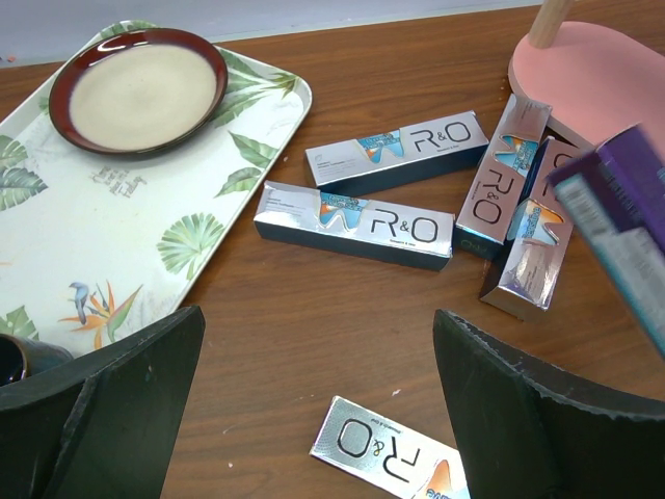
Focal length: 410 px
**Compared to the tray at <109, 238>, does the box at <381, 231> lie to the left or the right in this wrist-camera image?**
right

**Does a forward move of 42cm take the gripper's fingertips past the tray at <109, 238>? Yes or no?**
yes

